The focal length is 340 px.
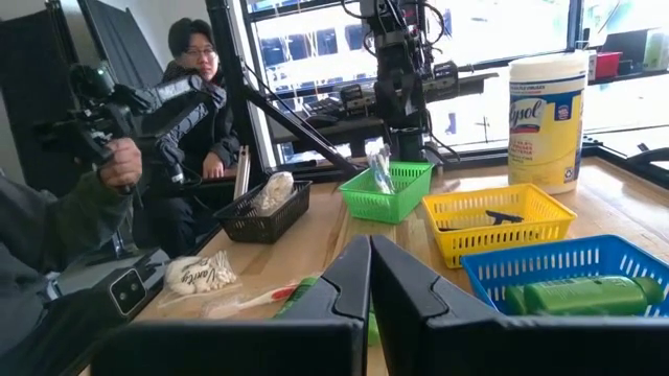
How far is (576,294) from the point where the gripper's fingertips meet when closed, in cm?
24.1

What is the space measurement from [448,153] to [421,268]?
0.73 metres

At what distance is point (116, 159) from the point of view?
1.898ft

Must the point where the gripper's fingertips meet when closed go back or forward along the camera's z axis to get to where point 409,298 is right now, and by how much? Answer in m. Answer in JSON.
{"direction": "back", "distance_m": 0.043}

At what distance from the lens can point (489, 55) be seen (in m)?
3.22

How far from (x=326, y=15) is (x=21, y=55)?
90.66 inches

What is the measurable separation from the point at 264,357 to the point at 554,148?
588 mm

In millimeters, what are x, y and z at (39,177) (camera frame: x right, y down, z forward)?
(-2025, -80, 2250)

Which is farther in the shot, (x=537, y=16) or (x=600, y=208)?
(x=537, y=16)

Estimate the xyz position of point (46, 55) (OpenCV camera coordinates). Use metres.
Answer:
(-1.893, -0.855, 2.158)

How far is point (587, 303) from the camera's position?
0.846 ft

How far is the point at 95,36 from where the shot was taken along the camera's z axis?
2151 millimetres

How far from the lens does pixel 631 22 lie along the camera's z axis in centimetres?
288.9

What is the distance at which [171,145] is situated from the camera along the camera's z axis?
2.739 feet

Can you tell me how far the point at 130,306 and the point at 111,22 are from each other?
2715mm

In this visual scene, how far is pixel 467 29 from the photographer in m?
3.18

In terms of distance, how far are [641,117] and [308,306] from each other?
3811 mm

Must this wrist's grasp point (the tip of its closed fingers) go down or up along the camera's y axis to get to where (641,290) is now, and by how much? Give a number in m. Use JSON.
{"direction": "down", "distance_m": 0.061}

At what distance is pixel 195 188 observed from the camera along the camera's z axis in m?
0.83

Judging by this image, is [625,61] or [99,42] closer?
[625,61]

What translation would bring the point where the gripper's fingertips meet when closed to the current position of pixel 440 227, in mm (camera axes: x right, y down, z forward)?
(129, 35, 368)

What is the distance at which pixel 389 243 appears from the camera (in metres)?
0.10

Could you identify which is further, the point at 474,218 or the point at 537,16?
the point at 537,16

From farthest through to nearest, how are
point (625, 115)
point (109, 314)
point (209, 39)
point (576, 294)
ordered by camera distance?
point (625, 115)
point (209, 39)
point (109, 314)
point (576, 294)

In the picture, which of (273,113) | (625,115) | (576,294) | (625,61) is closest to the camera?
(576,294)

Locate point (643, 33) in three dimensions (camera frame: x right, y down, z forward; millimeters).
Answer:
(1716, -882, 1916)

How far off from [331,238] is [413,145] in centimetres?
30.3
